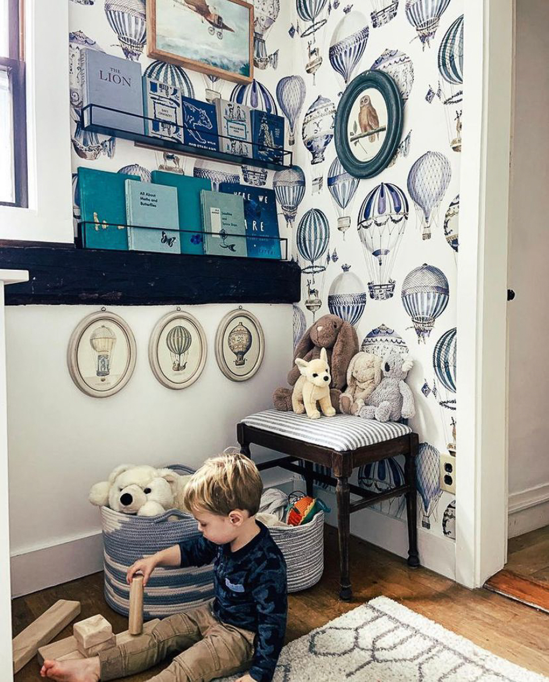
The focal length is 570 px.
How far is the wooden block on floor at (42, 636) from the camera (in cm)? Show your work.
Edge pixels: (13, 666), (80, 603)
Real size: about 25.3 cm
Size in the image = sqrt((80 - 13)^2 + (666 - 603)^2) = 92 px
Depth = focal length * real size / size in the image = 570 * 25.3 / 92 = 156.8 cm
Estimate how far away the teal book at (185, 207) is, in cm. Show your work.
Edge pixels: (183, 175), (183, 253)
Real size: about 30.2 cm
Size in the image = 253 - 175 = 78 px
Depth = focal length * real size / size in the image = 570 * 30.2 / 78 = 220.7 cm
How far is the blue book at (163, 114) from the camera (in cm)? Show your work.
Edge pixels: (144, 77), (182, 143)
Real size: about 28.4 cm
Size in the image = sqrt((182 - 144)^2 + (143 - 77)^2) = 76 px
Depth = focal length * real size / size in the image = 570 * 28.4 / 76 = 213.0 cm
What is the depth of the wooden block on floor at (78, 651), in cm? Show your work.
Edge pixels: (41, 664), (157, 619)
Real size: about 31.8 cm
Size in the image = sqrt((157 - 41)^2 + (664 - 619)^2) = 124 px
Depth = focal length * real size / size in the image = 570 * 31.8 / 124 = 146.2 cm
